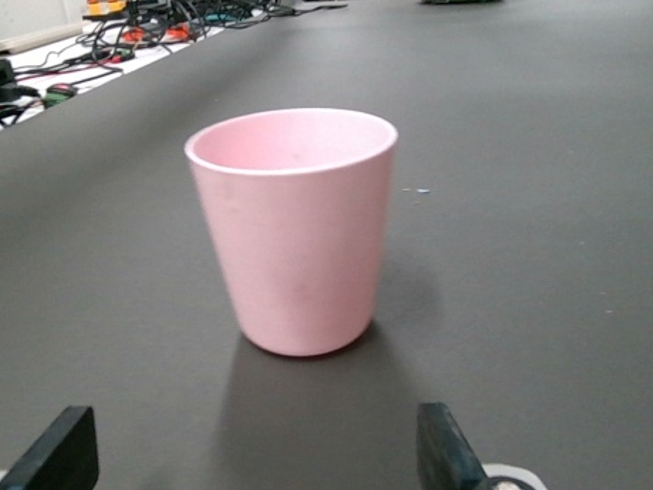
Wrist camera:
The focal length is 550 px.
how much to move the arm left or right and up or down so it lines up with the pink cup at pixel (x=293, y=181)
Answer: Roughly 1.0 centimetres to the right and 7.8 centimetres up.
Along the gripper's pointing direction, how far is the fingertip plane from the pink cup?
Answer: 1.1 centimetres from the fingertips.
